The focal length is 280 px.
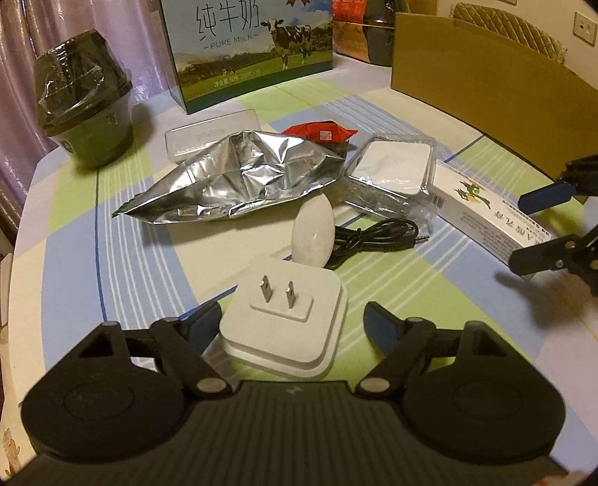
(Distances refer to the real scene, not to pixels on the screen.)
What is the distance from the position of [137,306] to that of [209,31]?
0.34m

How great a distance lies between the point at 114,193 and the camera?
0.25 metres

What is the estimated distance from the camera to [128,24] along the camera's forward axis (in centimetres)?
74.2

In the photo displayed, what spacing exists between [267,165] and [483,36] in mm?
301

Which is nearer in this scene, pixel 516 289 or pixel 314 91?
pixel 516 289

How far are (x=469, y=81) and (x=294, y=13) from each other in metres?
0.27

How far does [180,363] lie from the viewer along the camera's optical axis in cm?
6.8

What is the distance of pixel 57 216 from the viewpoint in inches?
9.31

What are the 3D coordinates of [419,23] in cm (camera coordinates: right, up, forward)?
(16.6, 28.3, 25.9)

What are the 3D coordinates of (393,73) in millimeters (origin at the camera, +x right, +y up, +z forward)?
(151, 248, 350)

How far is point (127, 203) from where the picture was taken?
17.8 centimetres

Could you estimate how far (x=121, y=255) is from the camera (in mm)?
198

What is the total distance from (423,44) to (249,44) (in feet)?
0.79

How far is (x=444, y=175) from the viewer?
0.20 m

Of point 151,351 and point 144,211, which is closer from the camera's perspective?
point 151,351

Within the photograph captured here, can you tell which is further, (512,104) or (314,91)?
(314,91)

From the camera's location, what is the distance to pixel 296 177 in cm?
19.8

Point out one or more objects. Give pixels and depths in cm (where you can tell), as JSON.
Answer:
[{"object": "box", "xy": [493, 217], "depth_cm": 16.9}, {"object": "black cable", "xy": [373, 235]}, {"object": "white plug adapter", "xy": [283, 318], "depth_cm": 13.5}, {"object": "clear plastic case", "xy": [392, 168]}, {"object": "red packet", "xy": [318, 131], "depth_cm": 23.7}, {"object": "silver foil bag", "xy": [239, 179], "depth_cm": 20.0}]
